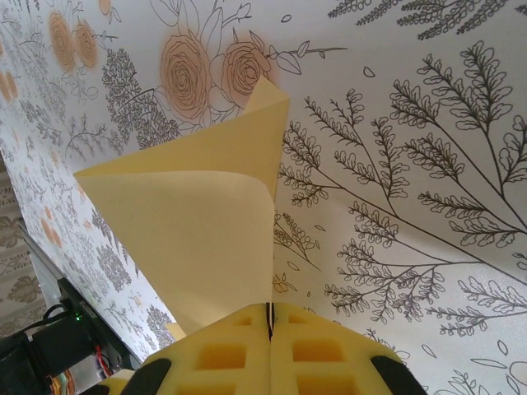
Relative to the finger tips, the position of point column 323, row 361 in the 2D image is lower.
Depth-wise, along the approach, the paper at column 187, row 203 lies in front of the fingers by 4 centimeters.
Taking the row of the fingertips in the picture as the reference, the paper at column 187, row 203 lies above it.
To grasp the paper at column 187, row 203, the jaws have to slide left.
